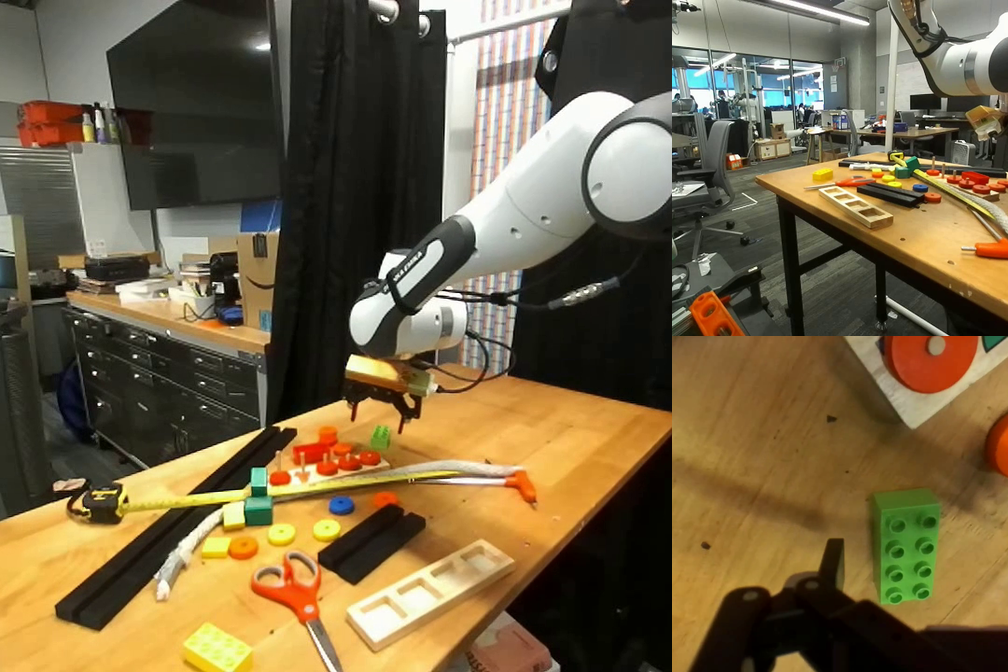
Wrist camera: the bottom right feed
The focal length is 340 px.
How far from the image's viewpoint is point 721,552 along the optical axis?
18.6 cm

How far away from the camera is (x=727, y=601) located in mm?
108

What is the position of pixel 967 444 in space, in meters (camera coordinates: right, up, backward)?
(0.066, 0.031, -0.171)

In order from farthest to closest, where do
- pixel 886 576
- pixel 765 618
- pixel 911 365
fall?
pixel 886 576
pixel 911 365
pixel 765 618

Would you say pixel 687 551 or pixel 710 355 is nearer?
pixel 710 355

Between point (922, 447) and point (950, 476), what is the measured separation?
25 millimetres

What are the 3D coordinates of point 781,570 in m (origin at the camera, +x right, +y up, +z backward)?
(-0.032, -0.037, -0.196)

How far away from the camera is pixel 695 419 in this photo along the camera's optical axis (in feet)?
0.498

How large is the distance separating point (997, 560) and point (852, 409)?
5.46 inches

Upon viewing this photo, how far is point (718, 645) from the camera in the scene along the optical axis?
90 millimetres

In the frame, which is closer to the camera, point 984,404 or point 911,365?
point 911,365

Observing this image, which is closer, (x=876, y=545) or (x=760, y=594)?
(x=760, y=594)

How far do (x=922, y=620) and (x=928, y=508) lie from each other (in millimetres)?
105

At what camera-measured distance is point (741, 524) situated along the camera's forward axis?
0.587 ft

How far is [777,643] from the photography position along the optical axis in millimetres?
114

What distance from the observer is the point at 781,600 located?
116 millimetres

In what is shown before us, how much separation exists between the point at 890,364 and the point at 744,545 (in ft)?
0.378

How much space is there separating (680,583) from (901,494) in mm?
127

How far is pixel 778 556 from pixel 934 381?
0.119m

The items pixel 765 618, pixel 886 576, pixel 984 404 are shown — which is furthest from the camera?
pixel 886 576

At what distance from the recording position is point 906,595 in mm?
192

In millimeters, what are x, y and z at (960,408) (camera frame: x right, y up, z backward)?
(59, 46, -162)

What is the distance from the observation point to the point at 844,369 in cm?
14.7
